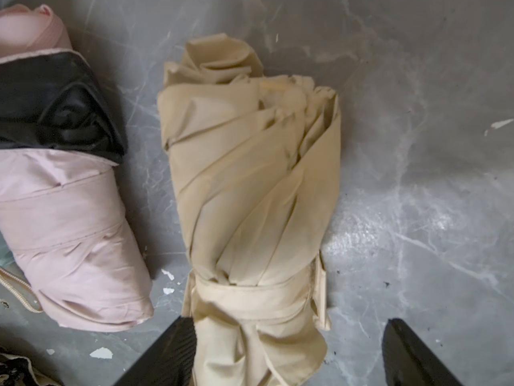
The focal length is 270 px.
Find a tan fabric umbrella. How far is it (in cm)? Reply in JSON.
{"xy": [250, 130], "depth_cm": 9.9}
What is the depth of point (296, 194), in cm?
10.5
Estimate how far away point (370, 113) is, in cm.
13.5
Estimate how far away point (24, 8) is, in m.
0.141
